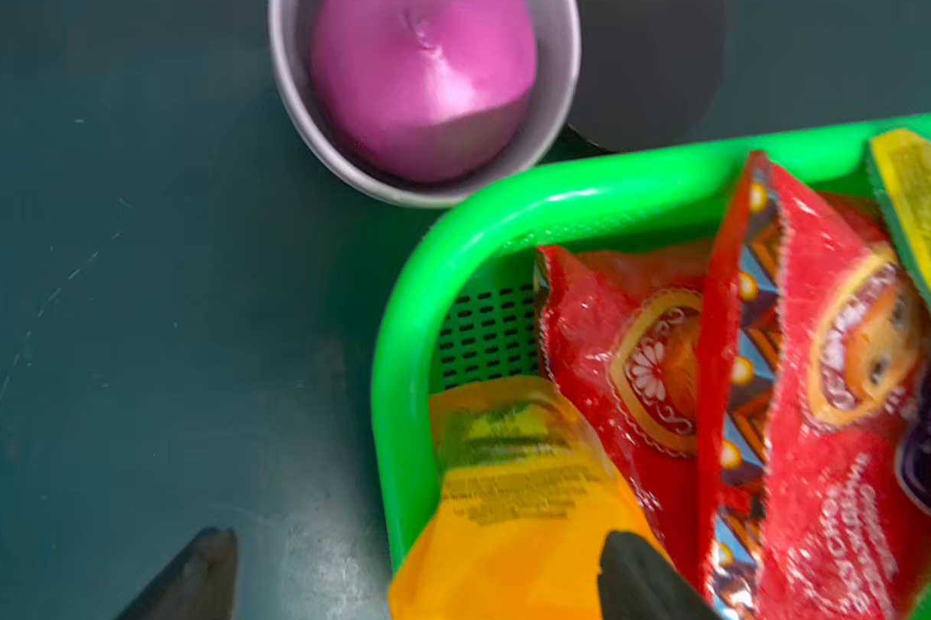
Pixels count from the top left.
<question>Robot, is the green basket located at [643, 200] under 70 millimetres from your finger tips? Yes or no?</question>
<answer>No</answer>
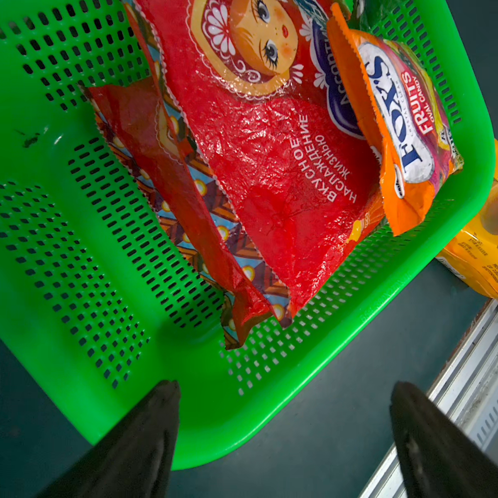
<question>Robot, is the green basket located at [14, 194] under 400 millimetres from your finger tips? Yes or no?</question>
<answer>Yes</answer>
